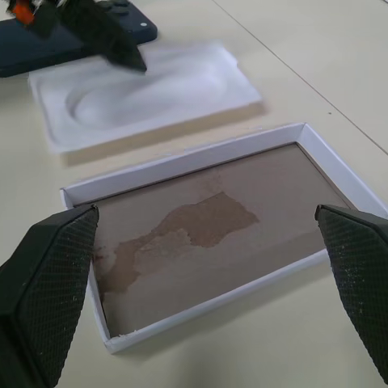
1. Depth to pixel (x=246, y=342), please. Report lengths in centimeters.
16 centimeters.
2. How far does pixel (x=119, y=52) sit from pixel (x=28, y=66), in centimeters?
9 centimeters.
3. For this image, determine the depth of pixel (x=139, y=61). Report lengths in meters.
0.26 meters.
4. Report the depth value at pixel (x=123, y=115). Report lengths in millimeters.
254 millimeters.
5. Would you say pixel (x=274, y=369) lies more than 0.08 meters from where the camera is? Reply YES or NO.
YES.
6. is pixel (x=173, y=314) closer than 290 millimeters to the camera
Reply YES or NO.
YES.
